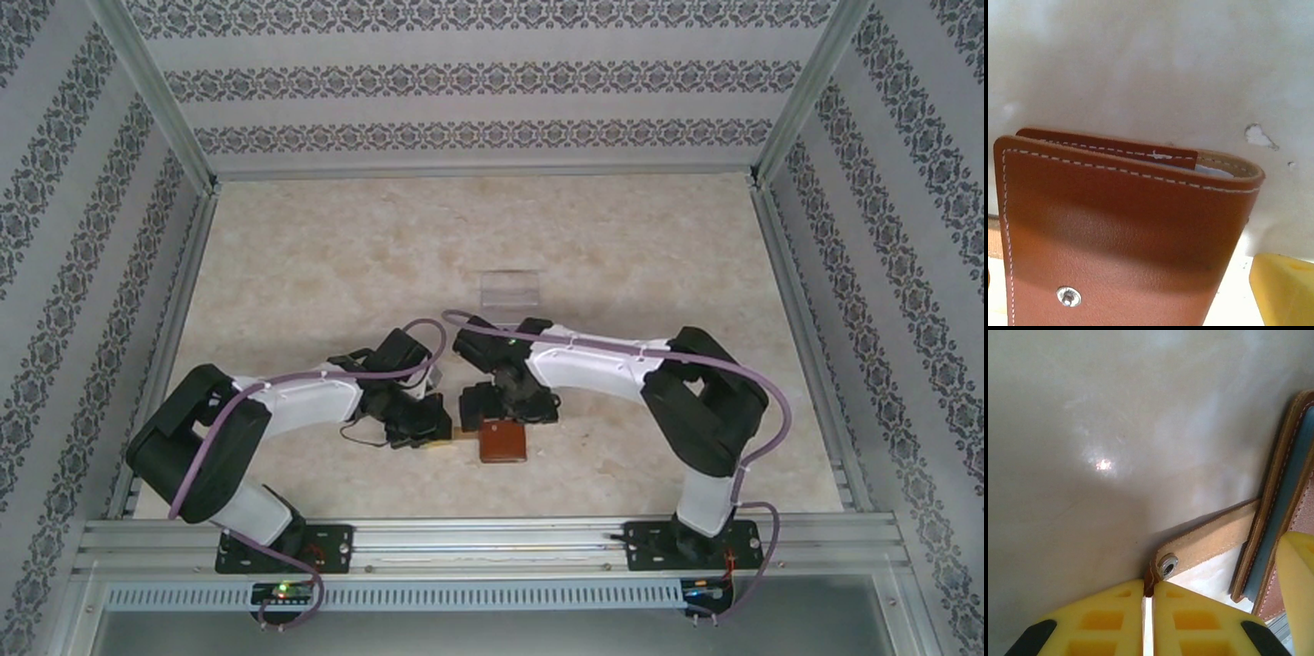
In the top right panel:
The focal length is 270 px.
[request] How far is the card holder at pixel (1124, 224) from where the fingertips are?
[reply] 2.6 cm
